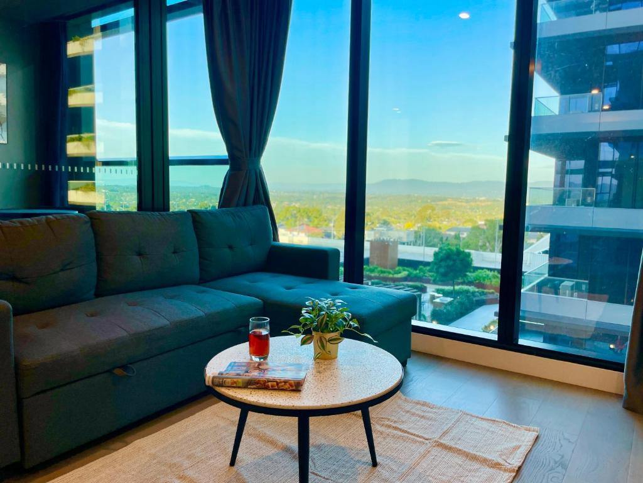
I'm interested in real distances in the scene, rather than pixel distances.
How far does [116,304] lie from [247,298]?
681 millimetres

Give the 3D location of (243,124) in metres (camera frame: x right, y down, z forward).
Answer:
(-0.60, -0.90, 3.77)

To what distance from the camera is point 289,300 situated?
2.74 metres

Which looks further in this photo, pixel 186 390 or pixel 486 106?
pixel 486 106

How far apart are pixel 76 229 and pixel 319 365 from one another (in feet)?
4.86

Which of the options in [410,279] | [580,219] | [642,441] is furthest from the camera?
[410,279]

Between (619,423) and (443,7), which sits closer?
(619,423)

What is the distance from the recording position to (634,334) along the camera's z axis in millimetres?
2523

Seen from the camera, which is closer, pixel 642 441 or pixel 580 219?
pixel 642 441

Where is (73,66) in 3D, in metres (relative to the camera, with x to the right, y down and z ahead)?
(-1.49, -1.05, 2.95)

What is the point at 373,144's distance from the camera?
3676mm

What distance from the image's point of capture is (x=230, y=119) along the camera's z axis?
371 cm

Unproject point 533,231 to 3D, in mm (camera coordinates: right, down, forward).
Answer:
(1302, -60, 3016)

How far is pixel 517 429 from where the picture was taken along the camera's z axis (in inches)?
88.5

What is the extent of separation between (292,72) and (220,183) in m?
1.09

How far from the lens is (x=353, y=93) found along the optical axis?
3.65 metres

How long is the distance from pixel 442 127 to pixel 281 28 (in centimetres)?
150

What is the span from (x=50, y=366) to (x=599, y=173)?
2886 millimetres

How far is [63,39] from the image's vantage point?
9.40ft

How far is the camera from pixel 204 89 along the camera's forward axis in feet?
12.8

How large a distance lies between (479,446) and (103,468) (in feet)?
4.98

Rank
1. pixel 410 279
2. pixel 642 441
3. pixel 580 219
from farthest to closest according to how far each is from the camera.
pixel 410 279
pixel 580 219
pixel 642 441

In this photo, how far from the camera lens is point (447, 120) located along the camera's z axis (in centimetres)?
334
